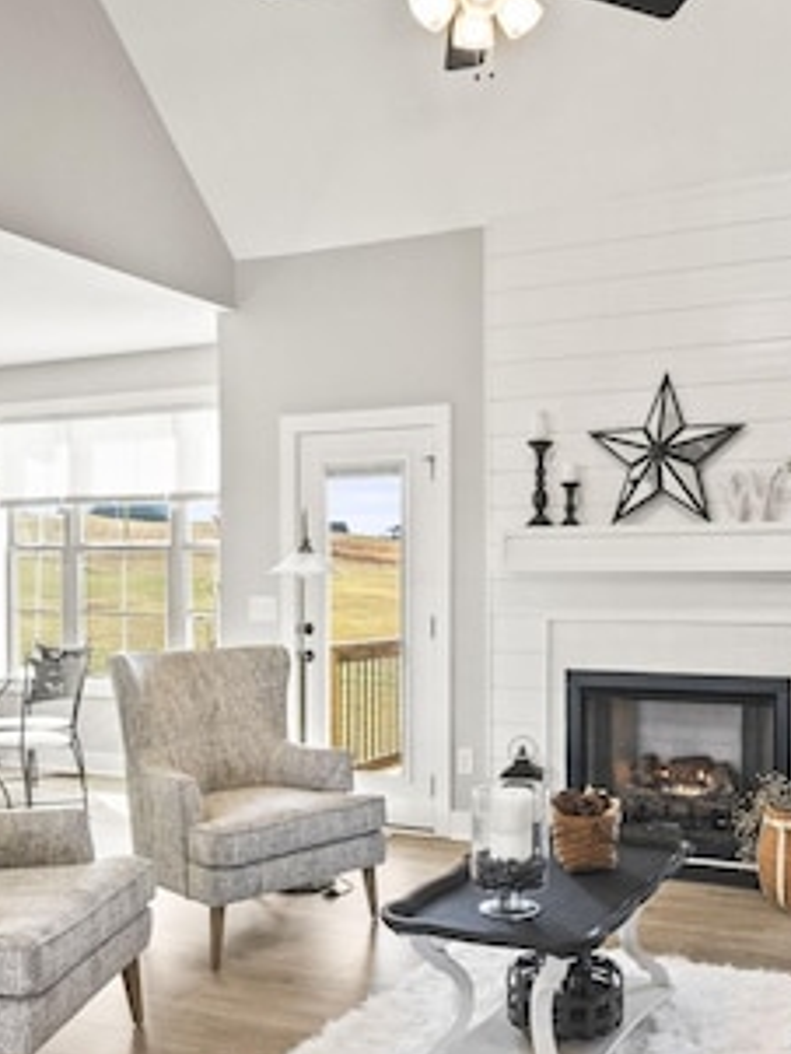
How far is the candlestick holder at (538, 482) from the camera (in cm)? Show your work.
Edges: (540, 437), (540, 526)
Real span ~ 39.6 cm
Span in pixels = 526 - 437 = 89 px
Focal length ~ 1170 px
Depth = focal length * real span / span in pixels = 1170 * 39.6 / 89 = 520.6 cm
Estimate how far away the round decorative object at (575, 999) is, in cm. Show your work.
Edges: (505, 997), (625, 997)
Real span ~ 30.2 cm
Span in pixels = 625 - 505 = 120 px
Depth = focal length * real span / span in pixels = 1170 * 30.2 / 120 = 294.4 cm
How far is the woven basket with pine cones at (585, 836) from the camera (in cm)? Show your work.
Edges: (585, 789), (585, 874)
Real span ~ 26.3 cm
Span in pixels = 874 - 789 = 85 px
Depth = focal length * real span / span in pixels = 1170 * 26.3 / 85 = 362.0 cm
